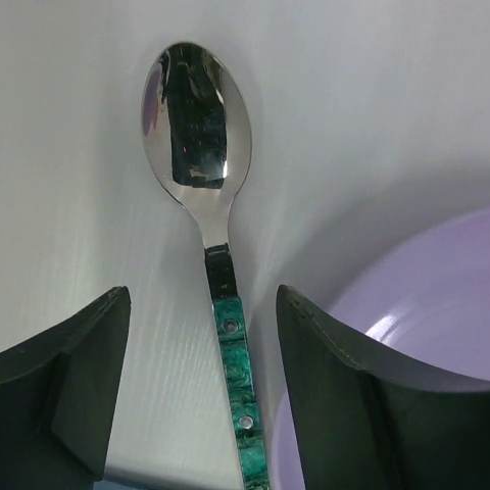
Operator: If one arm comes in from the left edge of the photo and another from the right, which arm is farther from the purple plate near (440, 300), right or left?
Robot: Left.
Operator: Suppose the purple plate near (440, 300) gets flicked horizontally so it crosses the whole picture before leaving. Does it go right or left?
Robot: Left.
